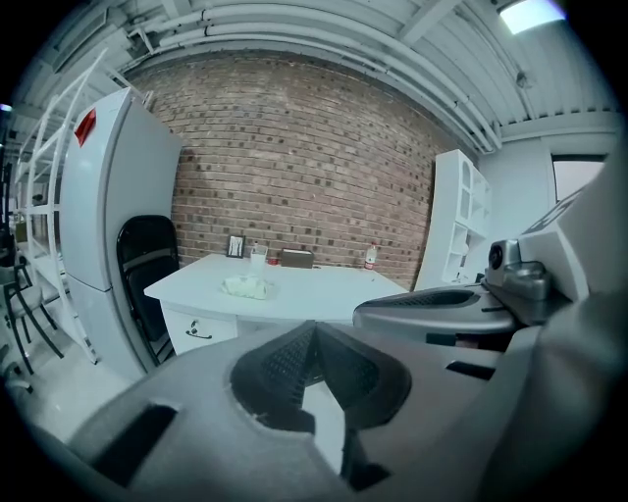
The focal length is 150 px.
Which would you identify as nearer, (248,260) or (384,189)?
(248,260)

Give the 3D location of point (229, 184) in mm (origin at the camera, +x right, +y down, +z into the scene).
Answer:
(-556, -419, 843)

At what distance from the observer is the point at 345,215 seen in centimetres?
105.0

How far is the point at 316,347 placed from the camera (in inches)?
3.88

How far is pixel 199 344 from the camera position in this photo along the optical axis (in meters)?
0.432

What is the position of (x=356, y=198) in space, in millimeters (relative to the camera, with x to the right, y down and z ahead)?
(313, -375, 1044)

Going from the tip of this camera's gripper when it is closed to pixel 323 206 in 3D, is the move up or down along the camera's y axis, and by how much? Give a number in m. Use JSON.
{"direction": "up", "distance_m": 0.350}

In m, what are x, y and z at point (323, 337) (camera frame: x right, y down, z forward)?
(0.006, 0.062, 0.093)

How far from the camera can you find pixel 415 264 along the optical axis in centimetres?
129.8

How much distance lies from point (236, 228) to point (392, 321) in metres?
1.017

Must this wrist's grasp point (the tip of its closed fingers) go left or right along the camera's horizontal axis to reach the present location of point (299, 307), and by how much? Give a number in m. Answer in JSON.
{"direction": "left", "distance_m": 0.059}

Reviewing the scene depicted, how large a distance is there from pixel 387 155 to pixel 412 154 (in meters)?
0.326

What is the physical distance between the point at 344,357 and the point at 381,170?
130.2 centimetres

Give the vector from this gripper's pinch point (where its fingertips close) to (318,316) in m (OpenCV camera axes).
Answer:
(0.005, 0.165, 0.344)

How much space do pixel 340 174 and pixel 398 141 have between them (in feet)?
2.284

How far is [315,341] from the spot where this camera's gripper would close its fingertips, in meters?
0.020

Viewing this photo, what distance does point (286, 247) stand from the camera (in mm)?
1005

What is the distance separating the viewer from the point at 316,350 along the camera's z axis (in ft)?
0.323

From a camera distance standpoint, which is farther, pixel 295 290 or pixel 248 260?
pixel 248 260

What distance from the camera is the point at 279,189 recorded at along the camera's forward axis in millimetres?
920

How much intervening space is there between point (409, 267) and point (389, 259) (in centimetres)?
29.5

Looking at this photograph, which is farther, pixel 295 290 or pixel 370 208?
pixel 370 208

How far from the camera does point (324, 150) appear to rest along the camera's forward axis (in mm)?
927

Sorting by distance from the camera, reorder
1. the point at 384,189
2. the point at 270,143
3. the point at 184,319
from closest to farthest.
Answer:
the point at 184,319 → the point at 270,143 → the point at 384,189

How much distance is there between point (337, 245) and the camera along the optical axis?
3.543 feet

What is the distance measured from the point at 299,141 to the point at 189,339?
1.247 meters

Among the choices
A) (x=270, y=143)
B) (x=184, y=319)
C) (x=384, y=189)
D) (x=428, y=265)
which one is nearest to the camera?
(x=184, y=319)
